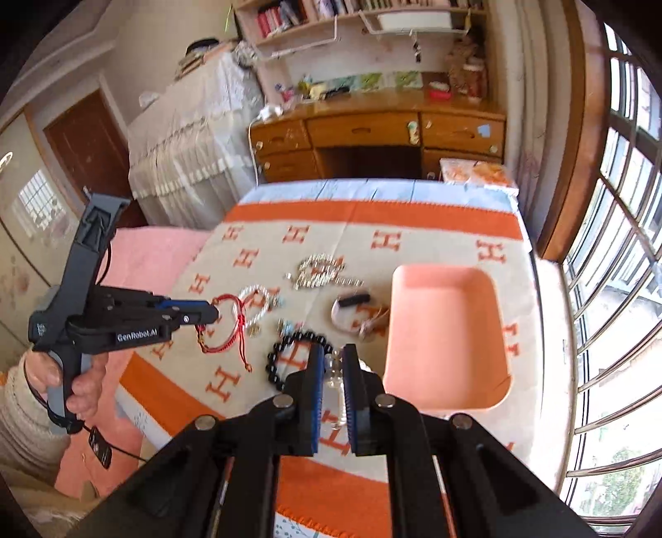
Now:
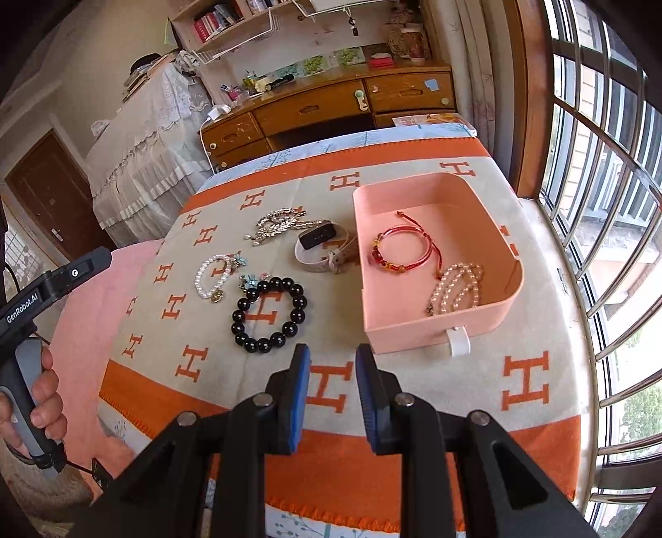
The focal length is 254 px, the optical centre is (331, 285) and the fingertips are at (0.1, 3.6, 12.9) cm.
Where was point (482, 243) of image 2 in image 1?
[490, 342]
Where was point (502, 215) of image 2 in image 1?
[517, 313]
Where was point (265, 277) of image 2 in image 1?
[301, 328]
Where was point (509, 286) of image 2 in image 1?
[498, 388]
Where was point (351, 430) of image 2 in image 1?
[351, 469]
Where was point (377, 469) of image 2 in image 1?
[367, 501]
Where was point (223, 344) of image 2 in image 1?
[255, 377]
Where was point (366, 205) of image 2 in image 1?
[402, 280]
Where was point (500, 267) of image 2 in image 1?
[496, 370]
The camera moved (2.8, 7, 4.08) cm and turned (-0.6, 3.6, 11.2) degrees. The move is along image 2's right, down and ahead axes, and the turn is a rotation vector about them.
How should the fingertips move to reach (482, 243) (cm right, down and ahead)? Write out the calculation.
In image 1: (490, 342)
Lens distortion: too large to triangulate
Estimated depth ≈ 21.8 cm
Right of the camera ≈ 15.0 cm
Down from the camera ≈ -4.1 cm
From the fingertips = (right, down, depth) - fingertips = (15.0, -4.1, 21.8) - (0.1, 3.6, 12.9) = (14.9, -7.7, 8.9) cm
Would the fingertips close on that exact spot? no
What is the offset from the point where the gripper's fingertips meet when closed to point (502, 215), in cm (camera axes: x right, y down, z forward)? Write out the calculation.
In image 1: (517, 313)
Lens distortion: too large to triangulate
Estimated depth ≈ 24.4 cm
Right of the camera ≈ 20.4 cm
Down from the camera ≈ -8.3 cm
From the fingertips = (right, down, depth) - fingertips = (20.4, -8.3, 24.4) - (0.1, 3.6, 12.9) = (20.3, -11.9, 11.5) cm
Would the fingertips close on that exact spot? no
